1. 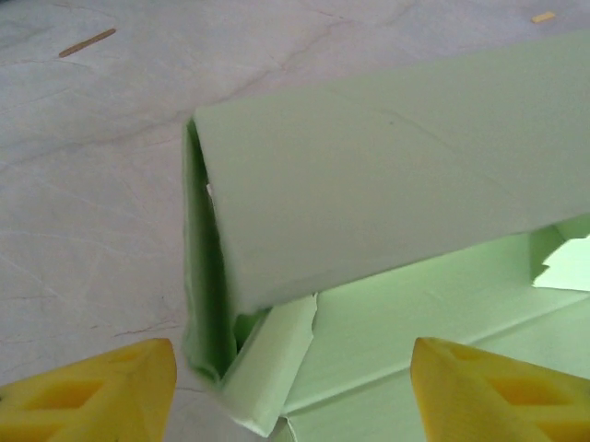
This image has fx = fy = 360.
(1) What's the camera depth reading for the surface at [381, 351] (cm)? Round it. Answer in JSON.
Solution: {"value_cm": 14}
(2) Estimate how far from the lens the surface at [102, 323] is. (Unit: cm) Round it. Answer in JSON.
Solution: {"value_cm": 14}
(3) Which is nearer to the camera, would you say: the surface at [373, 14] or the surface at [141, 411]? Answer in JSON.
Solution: {"value": "surface at [141, 411]"}
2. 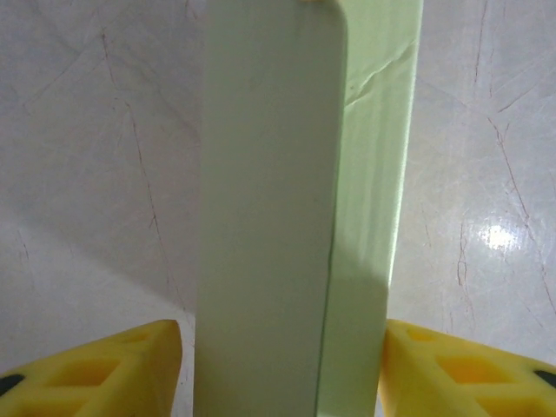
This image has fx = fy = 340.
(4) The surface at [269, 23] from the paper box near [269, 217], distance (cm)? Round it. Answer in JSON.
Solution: {"value_cm": 4}
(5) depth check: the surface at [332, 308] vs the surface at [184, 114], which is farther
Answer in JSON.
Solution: {"value": "surface at [184, 114]"}
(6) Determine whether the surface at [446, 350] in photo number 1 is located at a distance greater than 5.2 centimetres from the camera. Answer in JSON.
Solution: {"value": true}
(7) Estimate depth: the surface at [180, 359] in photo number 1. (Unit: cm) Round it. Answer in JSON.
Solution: {"value_cm": 14}
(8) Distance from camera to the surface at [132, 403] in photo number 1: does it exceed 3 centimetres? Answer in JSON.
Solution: {"value": true}
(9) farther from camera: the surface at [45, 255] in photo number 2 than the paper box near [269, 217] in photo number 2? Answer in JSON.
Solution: {"value": true}
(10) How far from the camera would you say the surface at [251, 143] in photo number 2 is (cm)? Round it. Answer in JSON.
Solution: {"value_cm": 8}
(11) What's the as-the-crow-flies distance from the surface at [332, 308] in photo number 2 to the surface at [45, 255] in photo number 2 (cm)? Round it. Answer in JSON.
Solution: {"value_cm": 18}
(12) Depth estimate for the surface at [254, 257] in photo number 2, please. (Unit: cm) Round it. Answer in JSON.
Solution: {"value_cm": 8}
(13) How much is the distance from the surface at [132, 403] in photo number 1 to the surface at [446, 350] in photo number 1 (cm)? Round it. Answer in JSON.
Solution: {"value_cm": 7}
